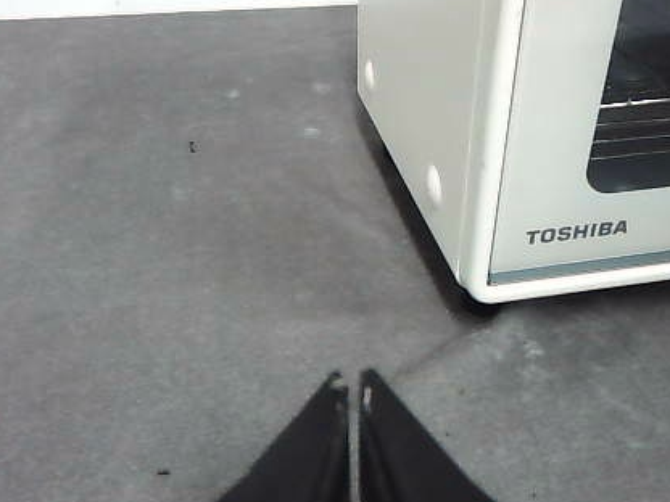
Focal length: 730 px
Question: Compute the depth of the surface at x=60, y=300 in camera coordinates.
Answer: 329 millimeters

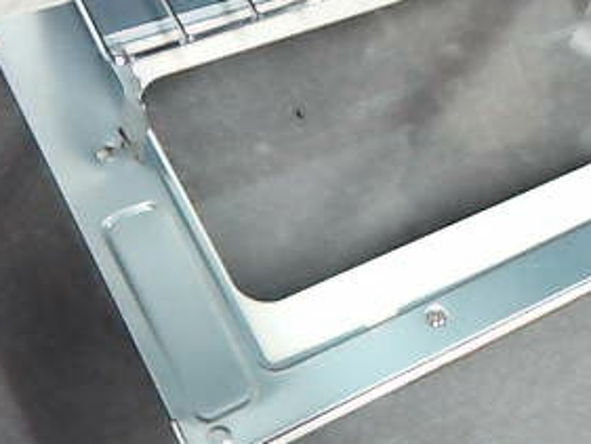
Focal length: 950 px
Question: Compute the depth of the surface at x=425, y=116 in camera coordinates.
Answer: 378 millimeters

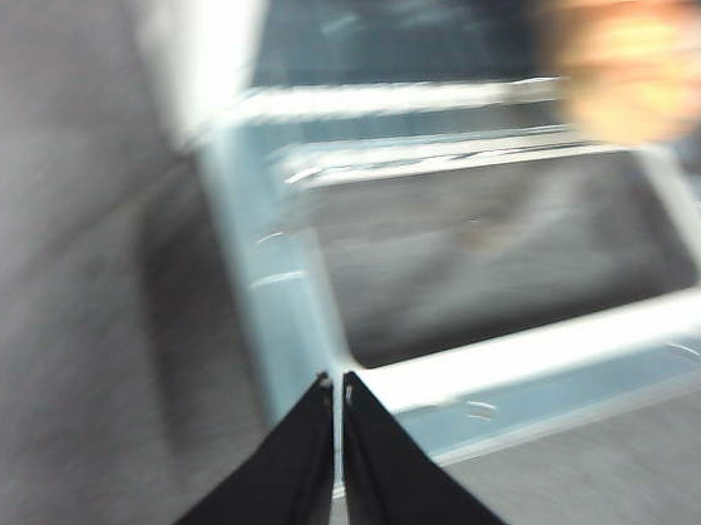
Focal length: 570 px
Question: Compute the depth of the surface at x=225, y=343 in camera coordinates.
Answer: 259 millimeters

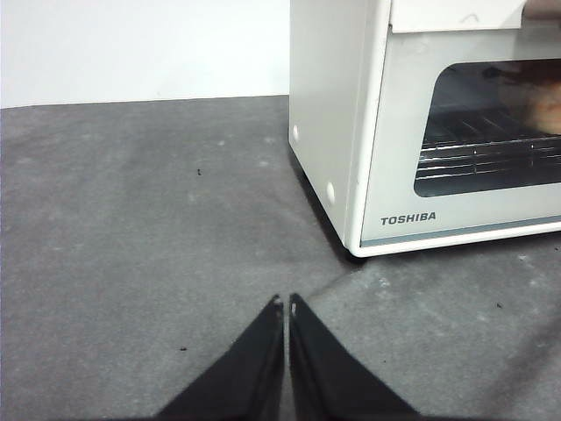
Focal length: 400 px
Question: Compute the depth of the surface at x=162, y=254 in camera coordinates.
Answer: 326 millimeters

